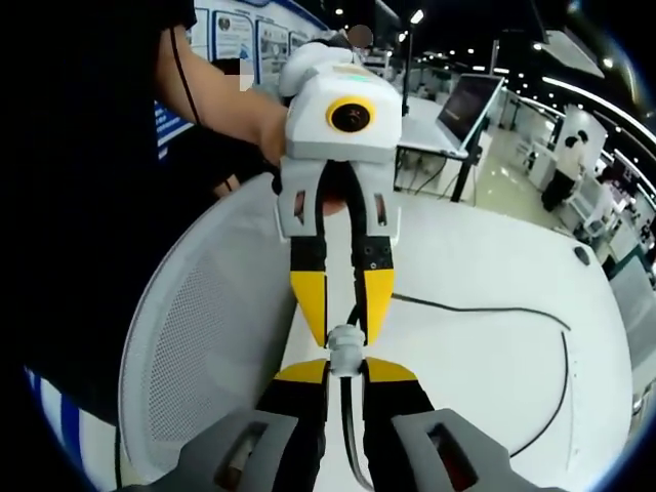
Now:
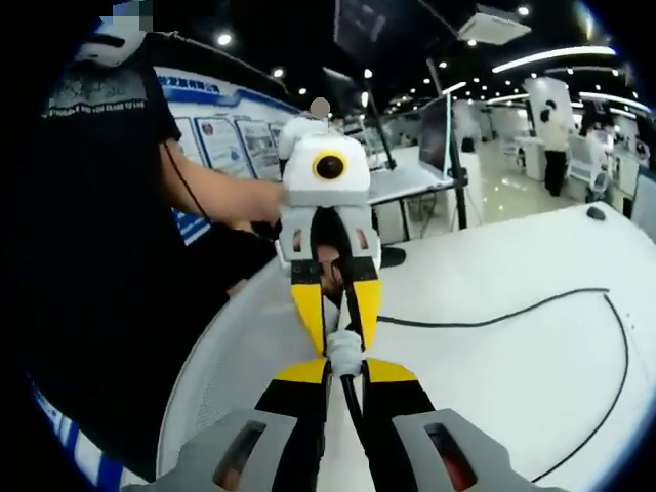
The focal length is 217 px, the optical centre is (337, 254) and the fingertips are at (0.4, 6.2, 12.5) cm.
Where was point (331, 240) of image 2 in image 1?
[340, 193]
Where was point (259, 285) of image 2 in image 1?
[235, 209]
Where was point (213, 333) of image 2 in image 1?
[180, 253]
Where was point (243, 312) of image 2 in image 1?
[215, 233]
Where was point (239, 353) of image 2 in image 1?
[205, 278]
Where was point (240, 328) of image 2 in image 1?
[210, 251]
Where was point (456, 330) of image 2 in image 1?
[432, 309]
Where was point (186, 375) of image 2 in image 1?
[149, 299]
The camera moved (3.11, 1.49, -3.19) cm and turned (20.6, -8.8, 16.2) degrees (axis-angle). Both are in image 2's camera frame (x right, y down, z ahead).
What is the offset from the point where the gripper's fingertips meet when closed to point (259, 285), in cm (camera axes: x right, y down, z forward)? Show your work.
Same point in image 1: (235, 209)
Lens distortion: too large to triangulate
Depth by eye ≈ 33.4 cm
Right of the camera ≈ -12.6 cm
Down from the camera ≈ 5.0 cm
Offset = (right, down, depth) - fingertips = (-12.6, 5.0, 33.4) - (0.4, 6.2, 12.5) = (-13.0, -1.2, 20.9) cm
Between the fingers? no
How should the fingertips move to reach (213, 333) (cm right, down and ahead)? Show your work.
Same point in image 1: (180, 253)
Lens distortion: too large to triangulate
Depth by eye ≈ 24.1 cm
Right of the camera ≈ -16.5 cm
Down from the camera ≈ 10.5 cm
Offset = (right, down, depth) - fingertips = (-16.5, 10.5, 24.1) - (0.4, 6.2, 12.5) = (-16.9, 4.3, 11.6) cm
Between the fingers? no
